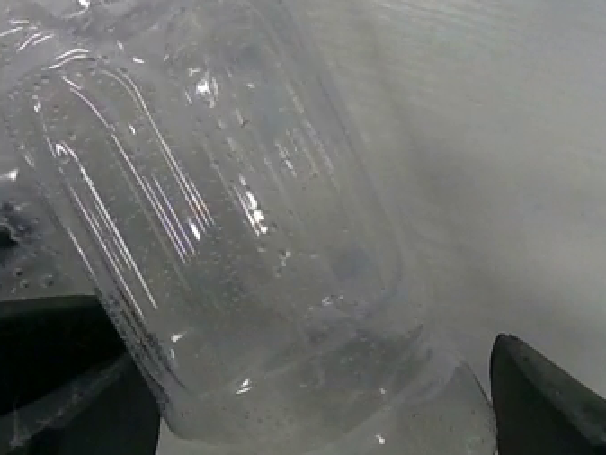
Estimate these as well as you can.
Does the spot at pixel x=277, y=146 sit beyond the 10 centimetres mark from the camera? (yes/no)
yes
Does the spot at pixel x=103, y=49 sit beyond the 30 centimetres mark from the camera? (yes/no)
no
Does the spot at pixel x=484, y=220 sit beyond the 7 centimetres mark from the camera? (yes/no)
yes
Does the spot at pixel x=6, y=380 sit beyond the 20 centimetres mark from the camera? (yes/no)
no
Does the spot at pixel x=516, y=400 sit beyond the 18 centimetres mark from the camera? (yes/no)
no
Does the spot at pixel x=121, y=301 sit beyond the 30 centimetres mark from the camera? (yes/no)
no
